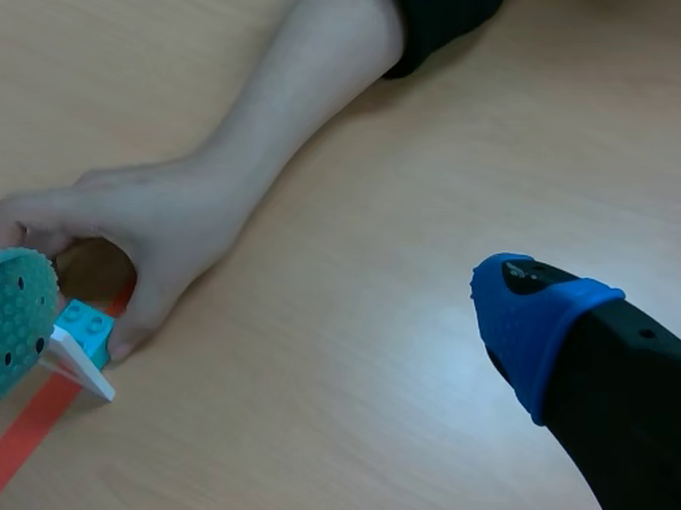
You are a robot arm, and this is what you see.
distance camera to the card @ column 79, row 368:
25.7 cm.
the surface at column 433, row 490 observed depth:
28.3 cm.
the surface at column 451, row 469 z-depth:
28.8 cm.
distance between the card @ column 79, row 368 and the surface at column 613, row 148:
38.8 cm.
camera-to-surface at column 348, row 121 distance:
40.1 cm.
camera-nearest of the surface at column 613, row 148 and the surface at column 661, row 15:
The surface at column 613, row 148.
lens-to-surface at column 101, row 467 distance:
27.9 cm.
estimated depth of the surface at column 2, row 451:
28.0 cm.
